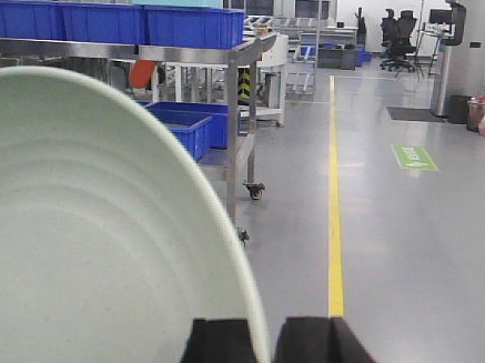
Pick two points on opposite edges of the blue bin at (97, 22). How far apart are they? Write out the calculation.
Actual size ≈ 24.2 cm
Opposite edges: (64, 20), (144, 25)
Size in the image = √((144 - 64)² + (25 - 20)²) = 80 px
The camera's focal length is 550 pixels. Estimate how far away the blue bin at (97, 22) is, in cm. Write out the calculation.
Distance = focal length × actual size / size in the image = 550 × 24.2 / 80 = 166.4 cm
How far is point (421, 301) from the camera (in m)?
2.073
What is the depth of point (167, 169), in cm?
14.6
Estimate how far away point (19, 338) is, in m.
0.169
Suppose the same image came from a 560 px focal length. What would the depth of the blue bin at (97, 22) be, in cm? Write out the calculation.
Distance = focal length × actual size / size in the image = 560 × 24.2 / 80 = 169.4 cm
